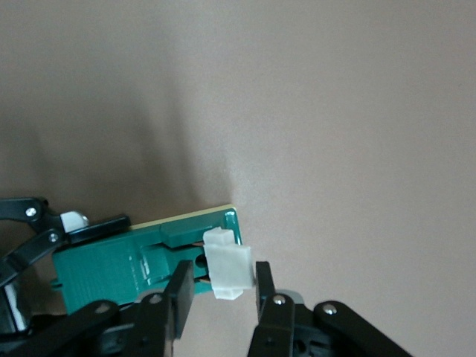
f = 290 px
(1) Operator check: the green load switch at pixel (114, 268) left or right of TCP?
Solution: left
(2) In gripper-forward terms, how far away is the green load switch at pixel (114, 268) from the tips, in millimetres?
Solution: 18
